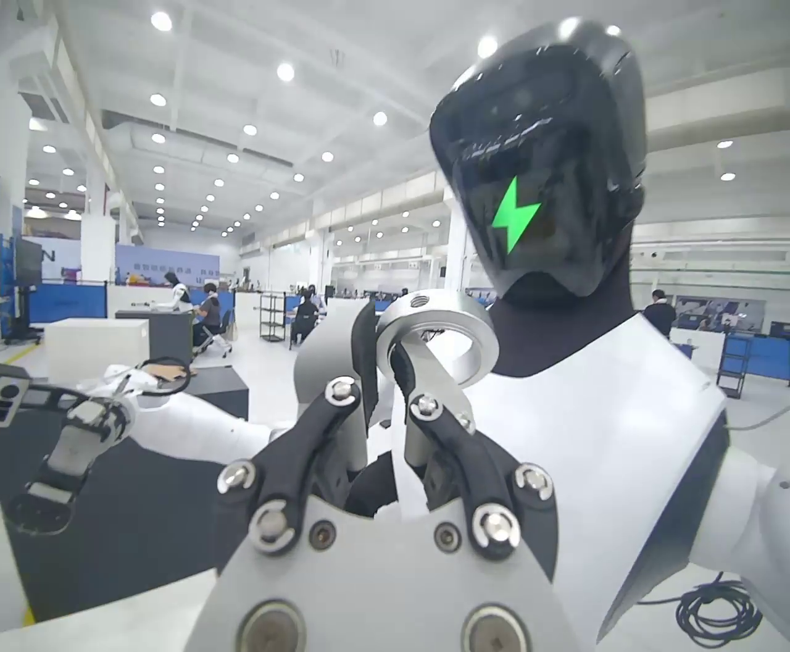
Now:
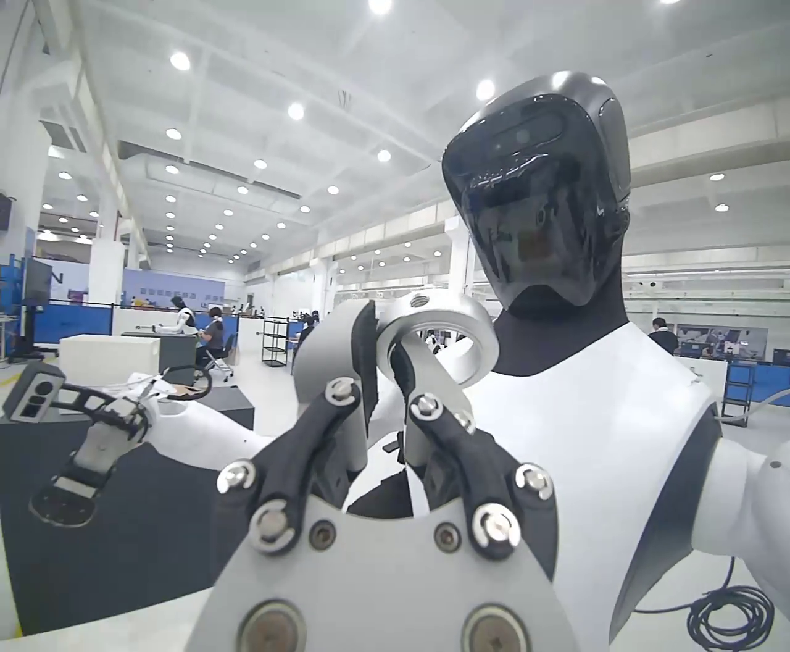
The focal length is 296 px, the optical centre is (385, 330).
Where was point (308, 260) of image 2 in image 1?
[303, 231]
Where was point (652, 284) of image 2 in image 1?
[653, 254]
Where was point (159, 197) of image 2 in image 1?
[147, 168]
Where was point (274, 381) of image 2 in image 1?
[273, 357]
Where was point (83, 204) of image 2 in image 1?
[70, 178]
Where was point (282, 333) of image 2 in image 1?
[280, 308]
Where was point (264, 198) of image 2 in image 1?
[255, 166]
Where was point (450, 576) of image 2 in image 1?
on the gripper
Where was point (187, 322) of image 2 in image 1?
[182, 298]
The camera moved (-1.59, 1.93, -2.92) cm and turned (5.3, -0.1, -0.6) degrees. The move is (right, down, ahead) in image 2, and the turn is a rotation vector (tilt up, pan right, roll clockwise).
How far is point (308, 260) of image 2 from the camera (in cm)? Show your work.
In image 1: (303, 231)
Lens distortion: small
With the camera's turn undone = (303, 231) rotated by (-5.3, 0.1, 0.6) degrees = (307, 260)
Disparity in x = 307 - 308 = -1 px, too small to triangulate
Estimated depth ≈ 763.5 cm
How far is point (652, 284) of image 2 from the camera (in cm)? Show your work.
In image 1: (653, 254)
Lens distortion: too large to triangulate
Estimated depth ≈ 588.1 cm
